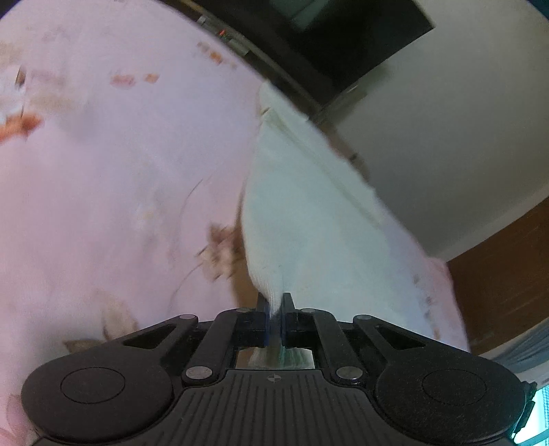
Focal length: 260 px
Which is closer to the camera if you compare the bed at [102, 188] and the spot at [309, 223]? the bed
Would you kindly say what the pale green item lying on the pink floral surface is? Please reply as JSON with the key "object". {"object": "cloth"}
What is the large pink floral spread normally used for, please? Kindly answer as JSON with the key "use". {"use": "covering a surface such as a bed"}
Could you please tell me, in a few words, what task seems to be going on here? Folding or handling a cloth
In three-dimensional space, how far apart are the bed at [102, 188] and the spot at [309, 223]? 22.1 cm
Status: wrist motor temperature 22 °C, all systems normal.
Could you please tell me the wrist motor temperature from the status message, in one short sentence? The wrist motor temperature is 22 °C.
